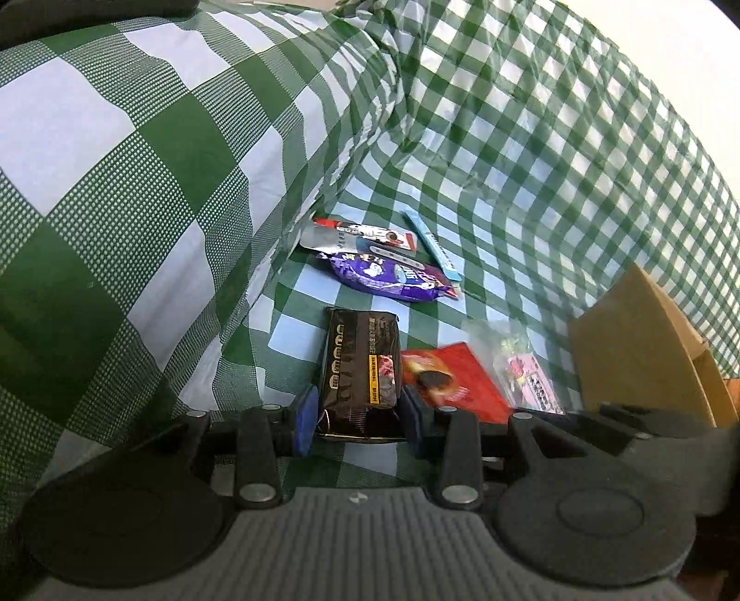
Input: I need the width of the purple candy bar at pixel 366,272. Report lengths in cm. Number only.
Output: 3.2
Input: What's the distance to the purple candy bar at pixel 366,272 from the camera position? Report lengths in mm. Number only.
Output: 271
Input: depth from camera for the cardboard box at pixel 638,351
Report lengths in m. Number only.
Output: 0.269
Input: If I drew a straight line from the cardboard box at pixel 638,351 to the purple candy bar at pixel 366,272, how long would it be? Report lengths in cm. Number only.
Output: 29.4
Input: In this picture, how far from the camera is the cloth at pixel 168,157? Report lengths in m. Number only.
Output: 0.067
